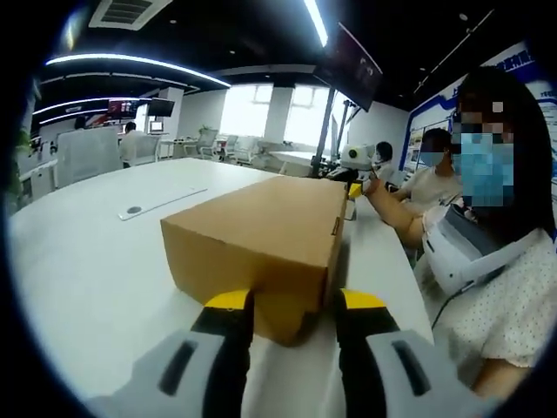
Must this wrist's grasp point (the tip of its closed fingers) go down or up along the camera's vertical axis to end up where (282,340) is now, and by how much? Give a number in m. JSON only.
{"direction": "down", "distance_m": 0.068}

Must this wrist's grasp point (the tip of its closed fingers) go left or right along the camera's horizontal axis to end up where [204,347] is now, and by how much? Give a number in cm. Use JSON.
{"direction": "left", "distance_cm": 3.3}

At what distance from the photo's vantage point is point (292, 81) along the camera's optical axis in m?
3.90

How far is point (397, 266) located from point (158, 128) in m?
3.88

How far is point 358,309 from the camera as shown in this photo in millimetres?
84

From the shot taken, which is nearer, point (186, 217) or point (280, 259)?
point (280, 259)

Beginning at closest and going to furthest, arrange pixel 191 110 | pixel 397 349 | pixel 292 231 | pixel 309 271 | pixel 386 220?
1. pixel 397 349
2. pixel 309 271
3. pixel 292 231
4. pixel 386 220
5. pixel 191 110

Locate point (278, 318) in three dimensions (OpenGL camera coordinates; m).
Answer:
(-0.010, -0.080, -0.121)

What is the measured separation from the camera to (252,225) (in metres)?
0.14

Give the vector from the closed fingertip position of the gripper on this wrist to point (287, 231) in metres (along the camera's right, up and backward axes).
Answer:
(-0.001, 0.036, -0.012)

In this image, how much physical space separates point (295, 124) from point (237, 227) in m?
4.71

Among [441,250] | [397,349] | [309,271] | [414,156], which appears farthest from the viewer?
[414,156]

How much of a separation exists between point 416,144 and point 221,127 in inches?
200.38

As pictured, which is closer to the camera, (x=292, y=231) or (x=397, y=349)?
(x=397, y=349)

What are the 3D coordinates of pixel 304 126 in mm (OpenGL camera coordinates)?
(310, 2134, -4244)

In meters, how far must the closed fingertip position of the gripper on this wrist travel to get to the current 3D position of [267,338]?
0.08

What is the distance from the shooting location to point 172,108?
100.77 inches

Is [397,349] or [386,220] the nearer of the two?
[397,349]

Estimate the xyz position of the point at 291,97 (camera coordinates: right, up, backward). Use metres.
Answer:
(-0.018, 2.971, -4.084)

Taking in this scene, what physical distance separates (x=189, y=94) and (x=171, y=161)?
238.51 inches

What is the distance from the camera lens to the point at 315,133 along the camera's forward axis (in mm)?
4219

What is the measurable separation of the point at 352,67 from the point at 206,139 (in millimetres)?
2912

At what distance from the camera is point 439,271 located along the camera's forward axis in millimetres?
200

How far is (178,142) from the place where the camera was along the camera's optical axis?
2847mm

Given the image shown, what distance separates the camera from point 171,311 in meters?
0.14

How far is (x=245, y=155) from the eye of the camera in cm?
395.0

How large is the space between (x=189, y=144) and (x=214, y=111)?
2538 millimetres
